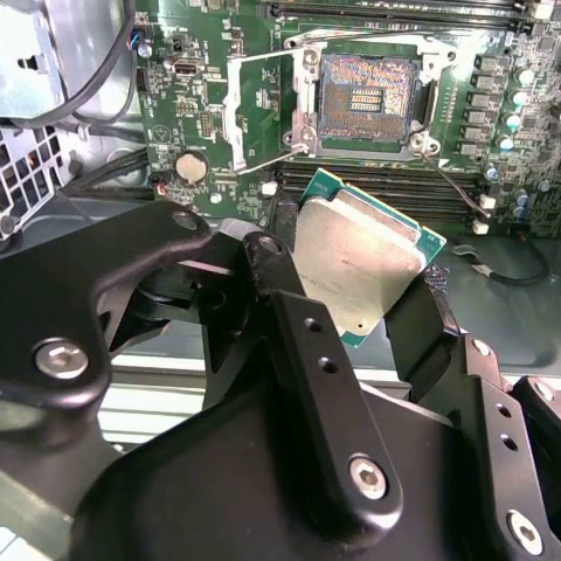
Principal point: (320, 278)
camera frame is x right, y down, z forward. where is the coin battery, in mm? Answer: (-87, -75, 311)
